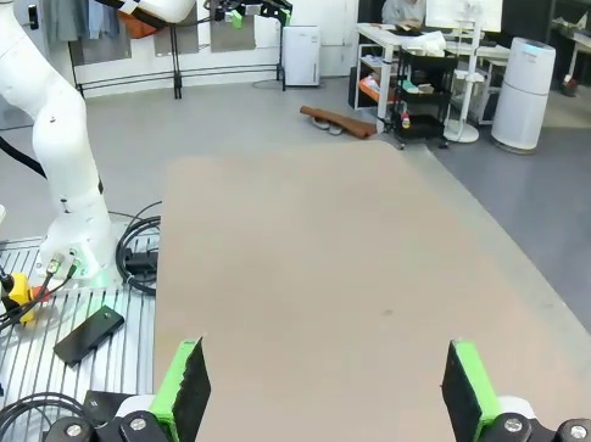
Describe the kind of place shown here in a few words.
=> An indoor robotics lab or workshop
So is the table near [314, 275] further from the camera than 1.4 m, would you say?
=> No.
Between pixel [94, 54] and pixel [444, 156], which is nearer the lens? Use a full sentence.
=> Looking at pixel [444, 156] and pixel [94, 54], what sits nearer the lens is pixel [444, 156].
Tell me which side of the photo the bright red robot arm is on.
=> The robot arm is on the left side, but it's white rather than bright red.
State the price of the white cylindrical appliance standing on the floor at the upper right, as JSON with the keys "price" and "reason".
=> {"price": null, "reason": "The price can't be told from the photo."}
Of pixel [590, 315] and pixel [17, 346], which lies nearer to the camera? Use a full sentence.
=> Of the two, pixel [590, 315] and pixel [17, 346], the one nearest the camera is pixel [17, 346].
